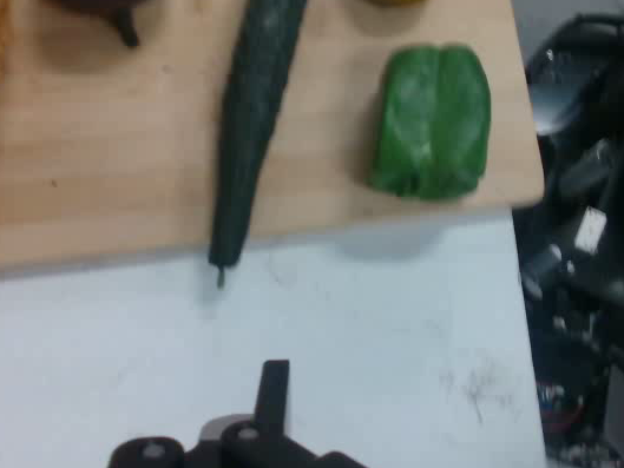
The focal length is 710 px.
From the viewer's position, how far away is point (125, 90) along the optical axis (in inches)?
17.48

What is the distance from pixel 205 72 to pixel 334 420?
22.6cm

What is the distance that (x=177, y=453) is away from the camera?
12.1 cm

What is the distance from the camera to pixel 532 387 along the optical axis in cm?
41.6

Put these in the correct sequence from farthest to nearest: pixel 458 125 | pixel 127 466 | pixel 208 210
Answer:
pixel 208 210
pixel 458 125
pixel 127 466

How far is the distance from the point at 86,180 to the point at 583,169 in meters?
0.60

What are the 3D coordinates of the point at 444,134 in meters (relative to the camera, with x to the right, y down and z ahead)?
(0.070, -0.053, 0.380)

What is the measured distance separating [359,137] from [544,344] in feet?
1.50

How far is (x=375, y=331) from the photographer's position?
0.42 metres

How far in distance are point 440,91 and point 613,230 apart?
451 millimetres

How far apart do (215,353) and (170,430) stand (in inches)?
1.97

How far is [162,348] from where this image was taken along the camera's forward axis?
1.370 feet

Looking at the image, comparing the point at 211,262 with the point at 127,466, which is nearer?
the point at 127,466

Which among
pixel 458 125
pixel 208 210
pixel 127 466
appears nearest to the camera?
pixel 127 466

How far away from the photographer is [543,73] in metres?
0.91

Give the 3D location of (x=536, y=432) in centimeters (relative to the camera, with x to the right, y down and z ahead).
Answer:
(13.0, 11.6, 41.2)

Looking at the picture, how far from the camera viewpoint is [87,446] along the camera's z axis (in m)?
0.41

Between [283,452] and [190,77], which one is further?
[190,77]

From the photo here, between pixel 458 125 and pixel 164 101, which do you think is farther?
pixel 164 101

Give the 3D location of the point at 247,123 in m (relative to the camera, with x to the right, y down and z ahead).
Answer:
(-0.037, -0.063, 0.408)

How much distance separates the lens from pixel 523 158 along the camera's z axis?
0.44 m

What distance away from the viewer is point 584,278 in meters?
0.75

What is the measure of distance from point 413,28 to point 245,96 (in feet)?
0.41
